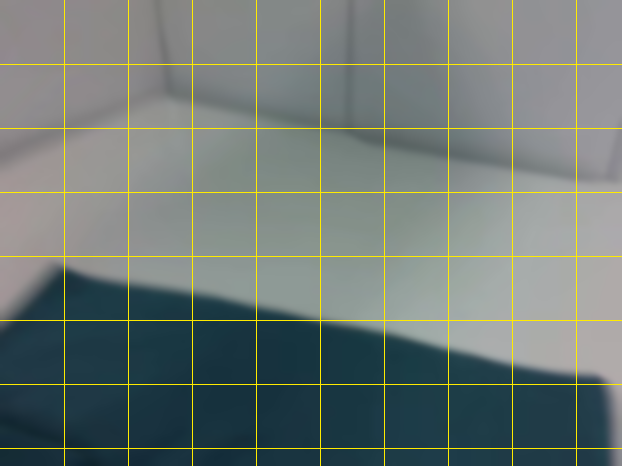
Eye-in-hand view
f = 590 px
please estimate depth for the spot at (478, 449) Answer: 42.1 cm
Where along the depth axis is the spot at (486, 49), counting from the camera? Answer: 80.9 cm
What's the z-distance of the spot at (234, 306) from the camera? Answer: 57.2 cm
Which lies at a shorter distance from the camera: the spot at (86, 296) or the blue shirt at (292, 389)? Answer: the blue shirt at (292, 389)
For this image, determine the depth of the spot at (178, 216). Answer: 74.1 cm
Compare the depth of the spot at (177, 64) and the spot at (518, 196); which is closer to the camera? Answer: the spot at (518, 196)
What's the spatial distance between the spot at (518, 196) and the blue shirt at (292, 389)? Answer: 44.9 cm
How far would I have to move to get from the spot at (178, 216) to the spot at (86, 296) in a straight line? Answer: 18.2 cm
